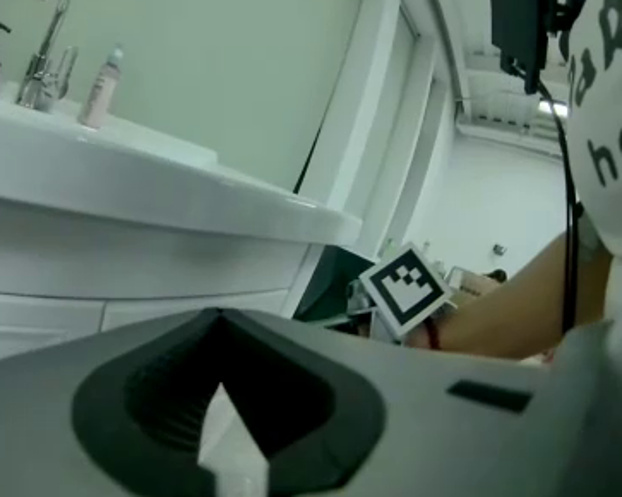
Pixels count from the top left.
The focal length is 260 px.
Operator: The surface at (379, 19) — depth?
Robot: Depth: 118.9 centimeters.
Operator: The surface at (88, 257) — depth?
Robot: Depth: 15.8 centimeters.
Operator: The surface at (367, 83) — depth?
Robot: Depth: 126.7 centimeters.
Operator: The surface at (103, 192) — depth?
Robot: Depth: 11.8 centimeters.
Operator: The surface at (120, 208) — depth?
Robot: Depth: 13.2 centimeters.
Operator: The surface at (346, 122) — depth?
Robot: Depth: 132.9 centimeters.
